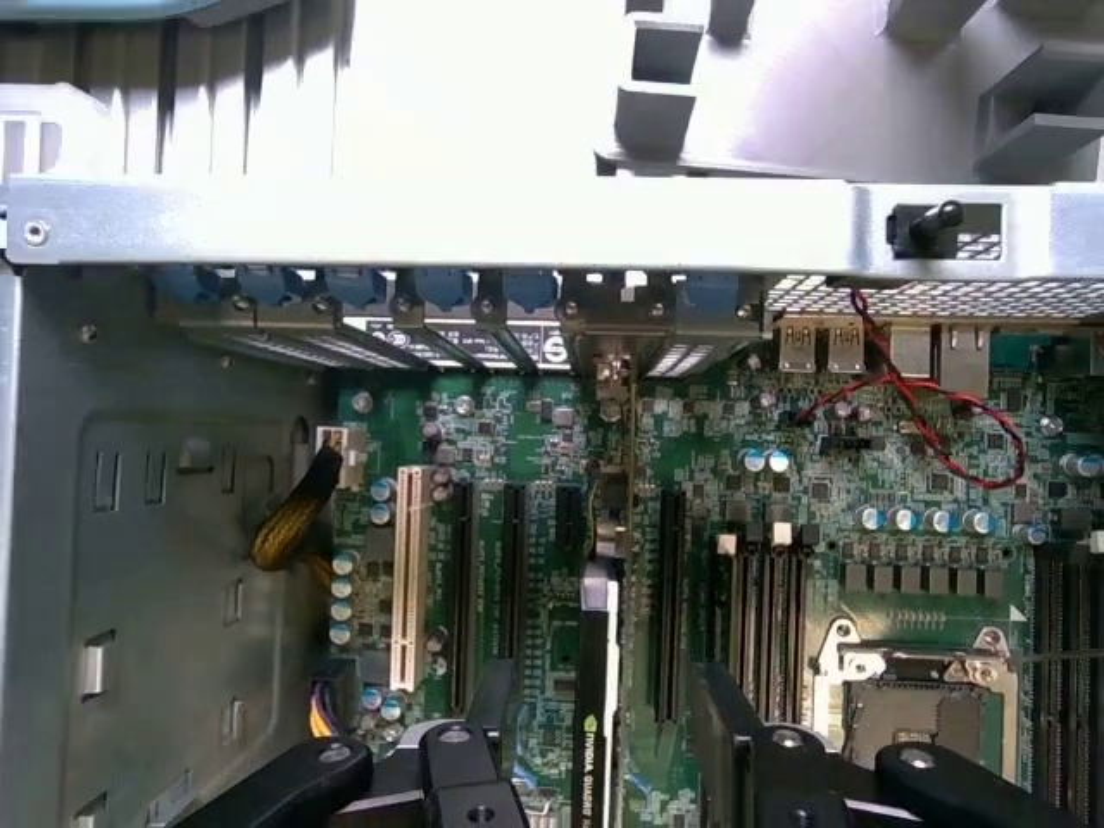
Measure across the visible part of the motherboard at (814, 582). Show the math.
Physical size: about 29.0 cm
Edge pixels: (330, 601), (1078, 572)
Size in pixels = sqrt((1078 - 330)^2 + (601 - 572)^2) = 749 px
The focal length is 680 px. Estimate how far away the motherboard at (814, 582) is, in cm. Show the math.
Distance = focal length * physical size / size in pixels = 680 * 29.0 / 749 = 26.3 cm
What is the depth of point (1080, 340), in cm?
24.2
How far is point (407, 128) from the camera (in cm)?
29.9
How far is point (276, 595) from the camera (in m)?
0.246
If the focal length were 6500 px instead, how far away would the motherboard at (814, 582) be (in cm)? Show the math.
Distance = focal length * physical size / size in pixels = 6500 * 29.0 / 749 = 251.7 cm
